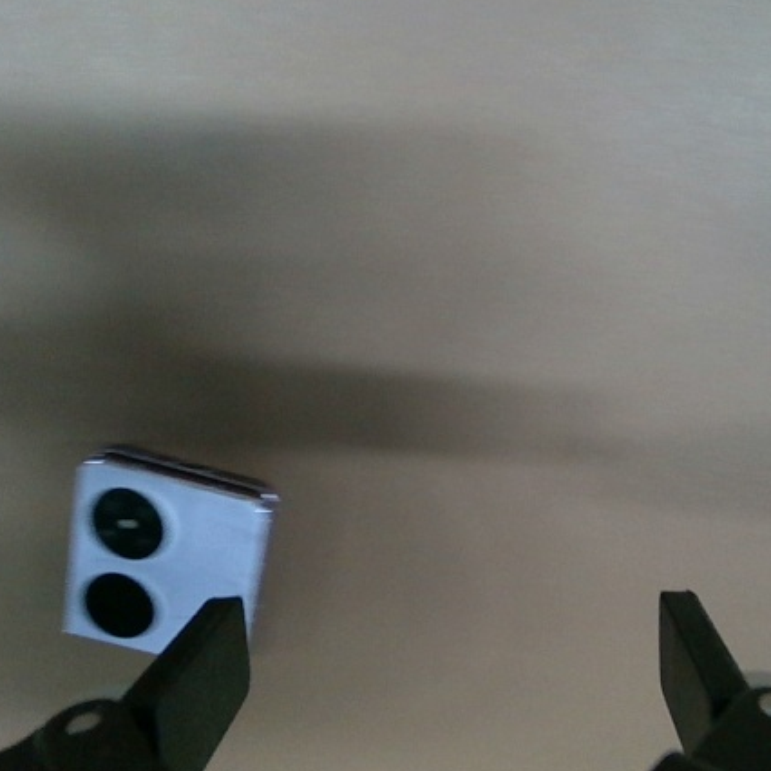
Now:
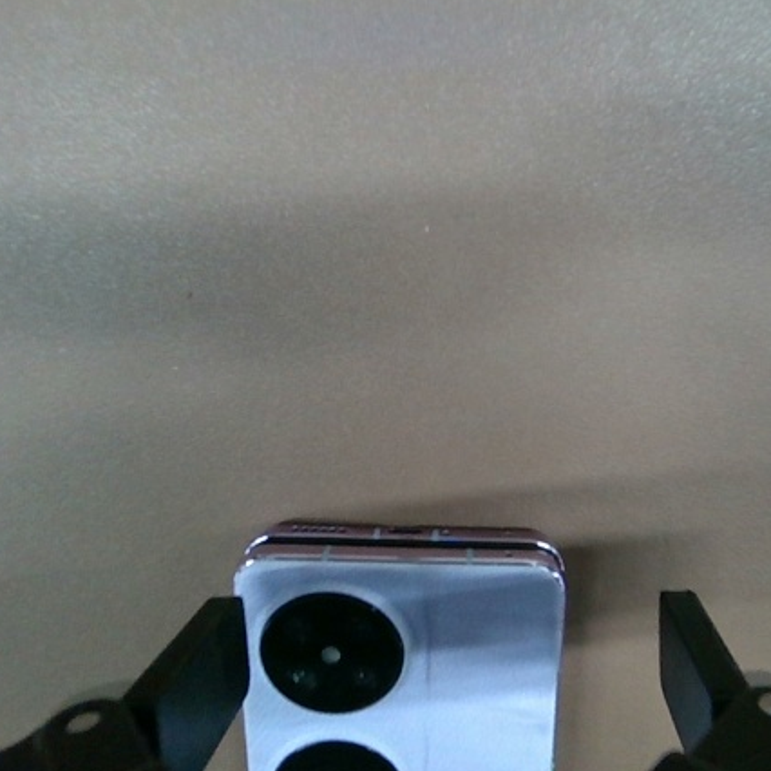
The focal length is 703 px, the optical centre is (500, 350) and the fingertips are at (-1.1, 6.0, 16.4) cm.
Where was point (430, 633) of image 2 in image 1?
[186, 526]
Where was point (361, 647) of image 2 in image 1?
[145, 523]
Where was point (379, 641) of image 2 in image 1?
[155, 522]
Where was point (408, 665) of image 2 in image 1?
[170, 540]
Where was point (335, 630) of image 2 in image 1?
[132, 511]
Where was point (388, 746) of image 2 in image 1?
[151, 583]
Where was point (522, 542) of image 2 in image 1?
[255, 488]
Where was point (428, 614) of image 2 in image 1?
[187, 515]
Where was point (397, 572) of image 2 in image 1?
[175, 488]
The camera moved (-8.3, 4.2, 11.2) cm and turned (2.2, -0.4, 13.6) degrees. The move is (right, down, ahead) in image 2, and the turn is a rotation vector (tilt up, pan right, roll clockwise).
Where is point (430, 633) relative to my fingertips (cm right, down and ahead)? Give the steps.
In image 1: (186, 526)
Lens distortion: small
Without the rotation = (186, 526) rotated by (-2.2, 0.4, -13.6) degrees = (242, 624)
Shift in x = 242 - 430 = -188 px
Pixels from centre = 242 - 500 = -258 px
Depth = (focal length * move right - pixels from centre * move ahead) / shift = (703 * (-8.3) - (-258) * 11.2) / (-188) = (-5834.9 - (-2889.6)) / (-188) = -2945.3 / (-188) = 15.7 cm
Right of the camera = (x - centre x) * depth / focal length = (430 - 500) * 15.7 / 703 = -1.6 cm
Down from the camera = (y - centre y) * depth / focal length = (633 - 350) * 15.7 / 703 = 6.3 cm
From the fingertips = (right, down, depth) - fingertips = (-1.6, 6.3, 15.7) - (-1.1, 6.0, 16.4) = (-0.5, 0.3, -0.7) cm
If I closed now, would that point be between the fingertips? yes
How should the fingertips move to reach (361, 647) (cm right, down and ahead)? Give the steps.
In image 1: (145, 523)
Lens distortion: small
Without the rotation = (145, 523) rotated by (-2.2, 0.4, -13.6) degrees = (201, 630)
Shift in x = 201 - 361 = -160 px
Pixels from centre = 201 - 500 = -299 px
Depth = (focal length * move right - pixels from centre * move ahead) / shift = (703 * (-8.3) - (-299) * 11.2) / (-160) = (-5834.9 - (-3348.8)) / (-160) = -2486.1 / (-160) = 15.5 cm
Right of the camera = (x - centre x) * depth / focal length = (361 - 500) * 15.5 / 703 = -3.1 cm
Down from the camera = (y - centre y) * depth / focal length = (647 - 350) * 15.5 / 703 = 6.5 cm
From the fingertips = (right, down, depth) - fingertips = (-3.1, 6.5, 15.5) - (-1.1, 6.0, 16.4) = (-2.0, 0.5, -0.9) cm
If I closed now, would that point be between the fingertips? maybe
